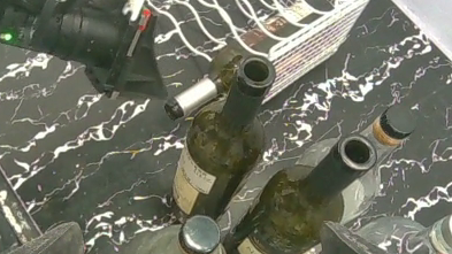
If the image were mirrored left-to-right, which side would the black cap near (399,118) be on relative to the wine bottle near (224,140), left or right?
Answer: left
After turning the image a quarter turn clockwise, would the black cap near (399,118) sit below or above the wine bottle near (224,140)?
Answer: below
